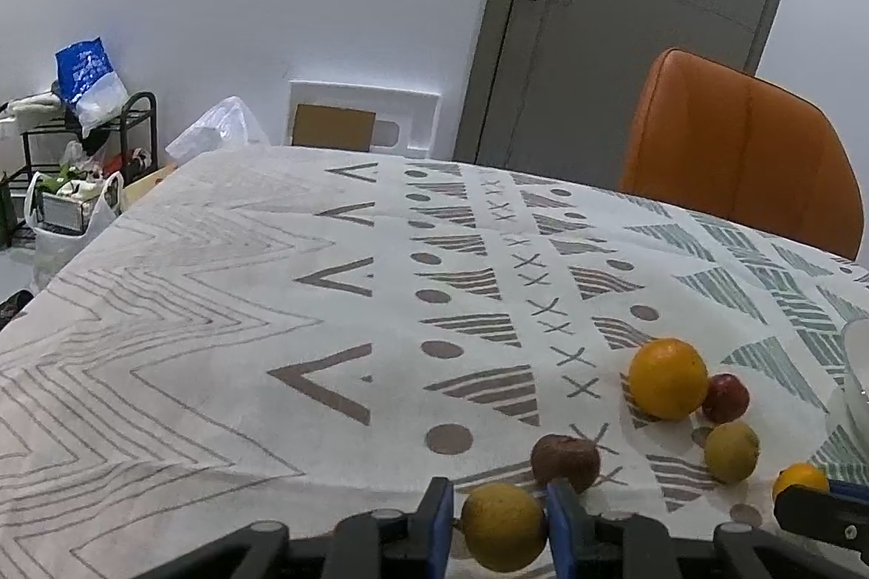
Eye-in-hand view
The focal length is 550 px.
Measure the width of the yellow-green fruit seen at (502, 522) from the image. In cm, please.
around 2.1 cm

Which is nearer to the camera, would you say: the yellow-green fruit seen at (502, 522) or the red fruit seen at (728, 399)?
the yellow-green fruit

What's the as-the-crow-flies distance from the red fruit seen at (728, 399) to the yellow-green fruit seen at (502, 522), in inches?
around 6.6 in

